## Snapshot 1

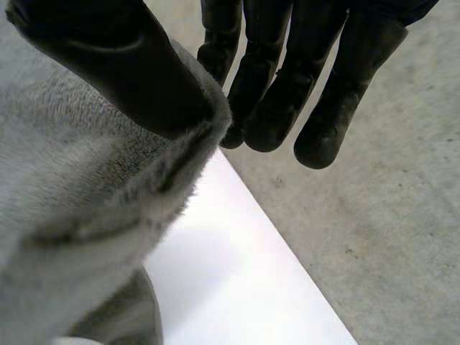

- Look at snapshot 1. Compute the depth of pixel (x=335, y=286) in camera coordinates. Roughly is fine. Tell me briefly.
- It's about 0.60 meters away.
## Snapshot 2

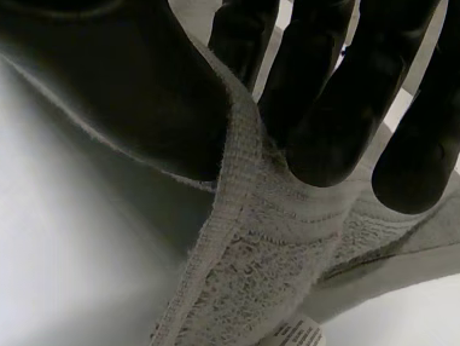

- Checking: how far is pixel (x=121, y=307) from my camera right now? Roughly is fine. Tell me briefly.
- It's roughly 0.18 meters from the lens.
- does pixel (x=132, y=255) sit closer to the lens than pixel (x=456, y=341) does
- Yes
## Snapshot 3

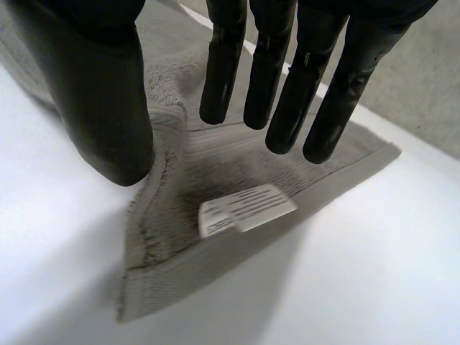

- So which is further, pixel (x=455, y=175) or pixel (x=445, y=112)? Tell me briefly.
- Pixel (x=445, y=112) is farther.
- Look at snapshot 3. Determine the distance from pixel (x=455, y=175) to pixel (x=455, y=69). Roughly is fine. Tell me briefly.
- Estimated: 0.20 meters.
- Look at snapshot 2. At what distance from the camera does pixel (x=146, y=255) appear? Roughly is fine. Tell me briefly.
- Estimated at 0.21 meters.
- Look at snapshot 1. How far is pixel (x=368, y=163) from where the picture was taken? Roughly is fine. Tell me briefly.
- Pixel (x=368, y=163) sits about 0.55 meters away.
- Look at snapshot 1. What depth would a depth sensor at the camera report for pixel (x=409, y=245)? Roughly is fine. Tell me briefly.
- 0.52 meters or so.
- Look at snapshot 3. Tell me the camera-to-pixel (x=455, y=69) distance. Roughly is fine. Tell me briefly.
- Somewhere near 0.49 meters.
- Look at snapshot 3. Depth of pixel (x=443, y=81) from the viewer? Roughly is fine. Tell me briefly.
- About 0.50 meters.
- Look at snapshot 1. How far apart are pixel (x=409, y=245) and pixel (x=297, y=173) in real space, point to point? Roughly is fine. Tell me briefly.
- I'd say 0.25 meters.
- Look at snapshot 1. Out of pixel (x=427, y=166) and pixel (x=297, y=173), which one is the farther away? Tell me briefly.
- Pixel (x=297, y=173) is further.
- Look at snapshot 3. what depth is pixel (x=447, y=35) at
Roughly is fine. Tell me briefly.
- Approximately 0.48 meters.
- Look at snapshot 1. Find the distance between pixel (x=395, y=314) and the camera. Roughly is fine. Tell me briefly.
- It's about 0.55 meters away.
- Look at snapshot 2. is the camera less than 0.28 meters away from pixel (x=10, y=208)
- Yes
